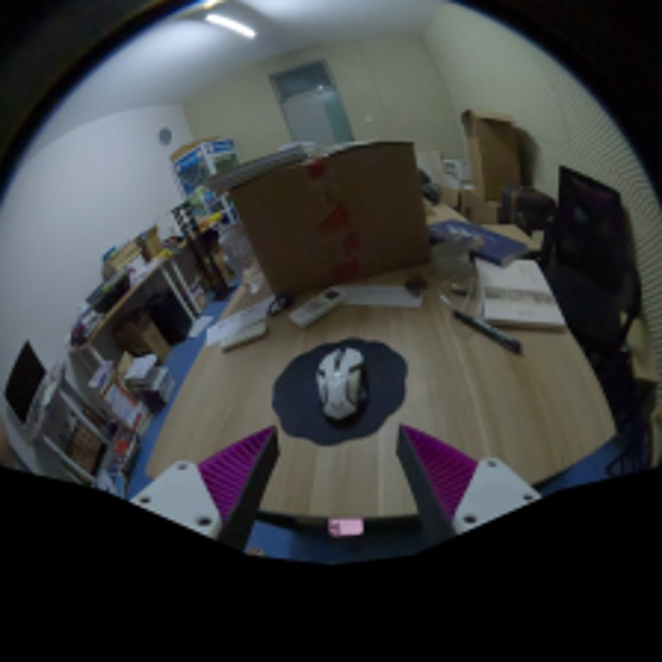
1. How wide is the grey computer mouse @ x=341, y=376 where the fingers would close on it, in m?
About 0.062 metres
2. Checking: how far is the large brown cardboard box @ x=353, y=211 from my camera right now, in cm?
About 52.1 centimetres
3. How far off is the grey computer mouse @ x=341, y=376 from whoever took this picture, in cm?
About 35.5 centimetres
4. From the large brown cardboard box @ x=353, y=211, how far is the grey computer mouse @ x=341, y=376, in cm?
About 36.5 centimetres
